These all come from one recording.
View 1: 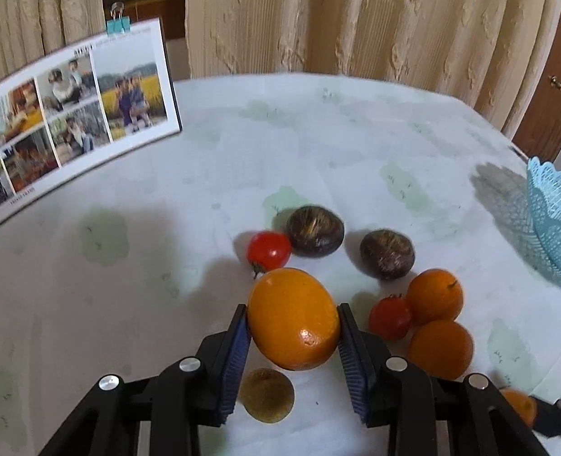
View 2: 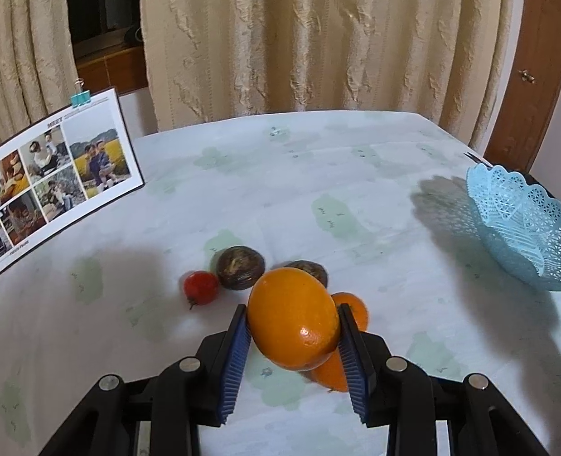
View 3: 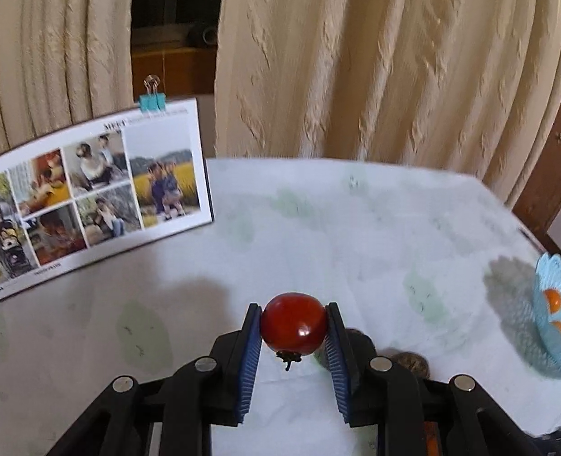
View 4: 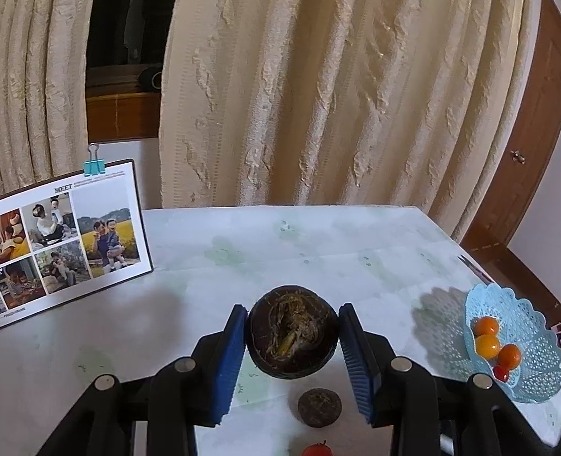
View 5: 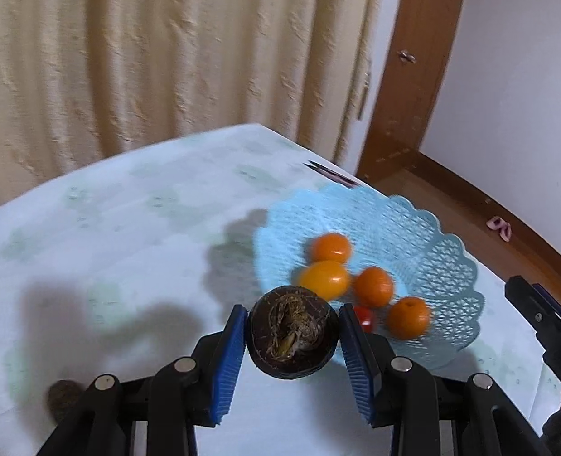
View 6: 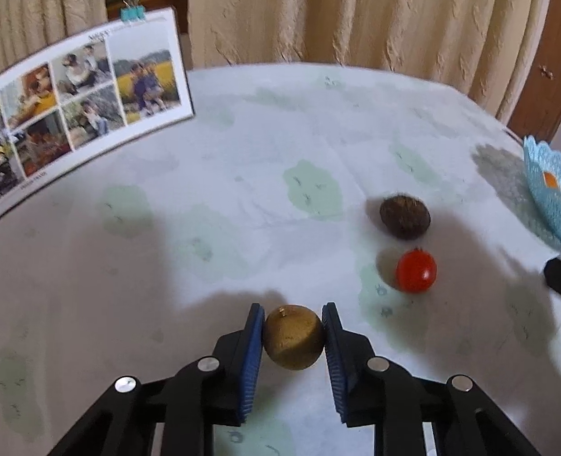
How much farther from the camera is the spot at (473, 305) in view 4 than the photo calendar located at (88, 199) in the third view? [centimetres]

10.2 centimetres

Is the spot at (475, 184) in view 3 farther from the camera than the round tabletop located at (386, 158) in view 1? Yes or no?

yes

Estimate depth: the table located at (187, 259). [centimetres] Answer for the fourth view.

around 36.6 centimetres

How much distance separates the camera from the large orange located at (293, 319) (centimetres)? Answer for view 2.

around 10.0 centimetres

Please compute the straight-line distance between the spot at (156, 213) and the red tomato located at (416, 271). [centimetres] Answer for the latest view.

around 18.7 centimetres

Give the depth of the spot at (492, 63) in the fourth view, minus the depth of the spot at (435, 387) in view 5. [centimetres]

57.7 centimetres

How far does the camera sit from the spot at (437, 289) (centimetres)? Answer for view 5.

around 24.7 centimetres

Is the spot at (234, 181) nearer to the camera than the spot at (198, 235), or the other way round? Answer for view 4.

the spot at (198, 235)

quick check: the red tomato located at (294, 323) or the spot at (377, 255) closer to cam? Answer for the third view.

the red tomato located at (294, 323)

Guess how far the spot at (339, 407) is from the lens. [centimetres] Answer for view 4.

around 21.2 centimetres

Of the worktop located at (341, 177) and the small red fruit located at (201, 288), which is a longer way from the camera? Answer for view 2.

the worktop

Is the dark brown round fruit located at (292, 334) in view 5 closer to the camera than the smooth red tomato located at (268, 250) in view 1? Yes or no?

yes

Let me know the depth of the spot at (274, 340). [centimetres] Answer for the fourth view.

around 10.2 centimetres

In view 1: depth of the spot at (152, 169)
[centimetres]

around 25.1 centimetres

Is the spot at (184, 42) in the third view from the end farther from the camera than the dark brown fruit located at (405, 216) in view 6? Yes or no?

yes

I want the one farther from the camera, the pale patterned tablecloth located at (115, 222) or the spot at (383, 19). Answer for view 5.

the spot at (383, 19)

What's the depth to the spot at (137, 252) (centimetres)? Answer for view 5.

around 26.9 centimetres

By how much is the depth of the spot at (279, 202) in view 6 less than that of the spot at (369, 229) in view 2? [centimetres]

7.4 centimetres

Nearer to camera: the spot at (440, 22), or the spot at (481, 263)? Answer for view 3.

the spot at (481, 263)

